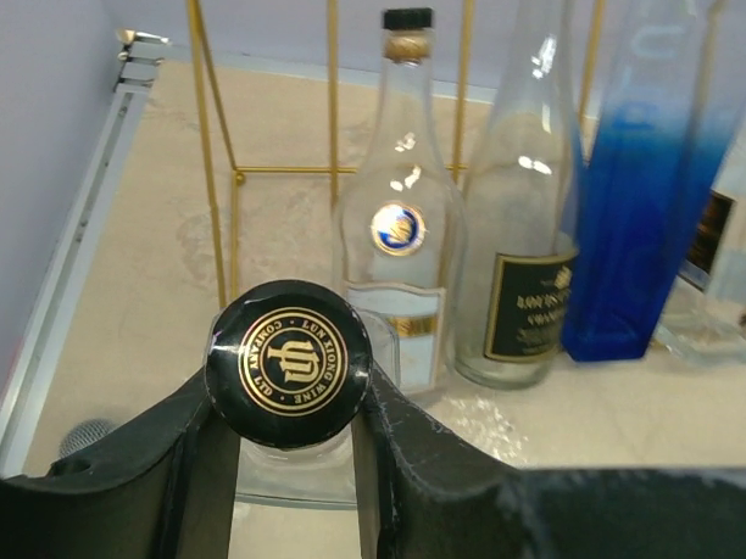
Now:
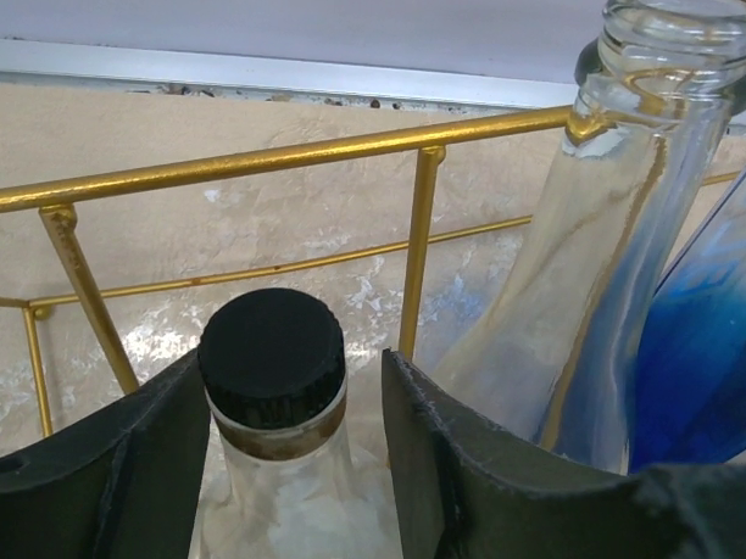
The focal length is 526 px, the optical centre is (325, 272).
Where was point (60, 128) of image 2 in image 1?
[264, 93]
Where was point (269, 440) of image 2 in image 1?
[404, 40]
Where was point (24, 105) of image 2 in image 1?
[246, 81]
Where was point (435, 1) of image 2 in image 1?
[489, 35]
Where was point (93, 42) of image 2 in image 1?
[286, 58]
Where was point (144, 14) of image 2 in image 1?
[319, 40]
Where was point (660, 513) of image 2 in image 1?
on the gripper
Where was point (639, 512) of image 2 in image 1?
on the gripper
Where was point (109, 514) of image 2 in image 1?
on the gripper
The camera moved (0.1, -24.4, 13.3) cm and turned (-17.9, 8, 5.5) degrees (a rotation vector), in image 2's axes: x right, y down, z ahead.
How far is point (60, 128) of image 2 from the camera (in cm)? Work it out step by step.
Match in image 1: (264, 93)
Lens distortion: small
With the camera's turn undone = (264, 93) rotated by (17.9, -8, -5.5) degrees = (139, -117)
Shift in y = -117 - 128 = -245 px
Pixels from centre = -117 - 272 = -389 px
Depth = (focal length · move down - pixels from centre · move ahead) / shift = (526 · (-24.4) - (-389) · 13.3) / (-245) = (-12834.4 - (-5173.7)) / (-245) = -7660.7 / (-245) = 31.3 cm
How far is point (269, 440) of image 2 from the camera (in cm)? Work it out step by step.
Match in image 1: (404, 40)
Lens distortion: small
With the camera's turn undone = (404, 40) rotated by (17.9, -8, -5.5) degrees = (302, -198)
Shift in y = -198 - 440 = -638 px
Pixels from centre = -198 - 272 = -470 px
Depth = (focal length · move down - pixels from centre · move ahead) / shift = (526 · (-24.4) - (-470) · 13.3) / (-638) = (-12834.4 - (-6251)) / (-638) = -6583.4 / (-638) = 10.3 cm
